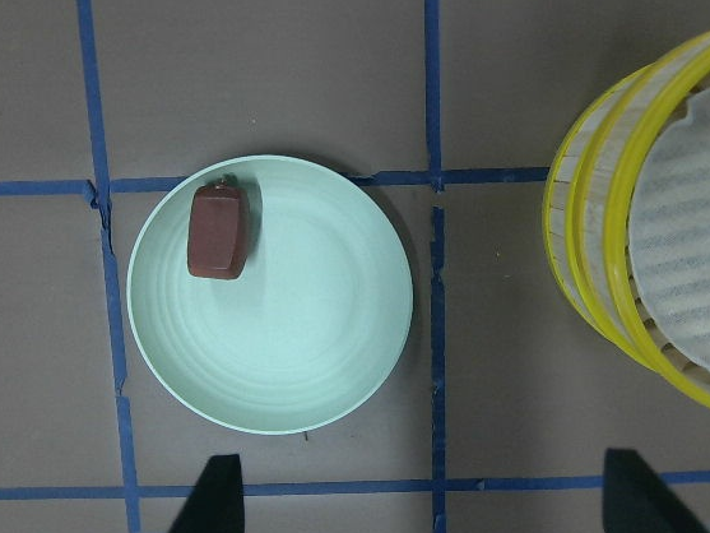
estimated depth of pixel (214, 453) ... 0.47 m
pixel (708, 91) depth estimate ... 0.29 m
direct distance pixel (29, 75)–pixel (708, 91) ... 0.44 m
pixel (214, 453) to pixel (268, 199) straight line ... 0.21 m
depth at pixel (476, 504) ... 0.47 m
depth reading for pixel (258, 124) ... 0.43 m
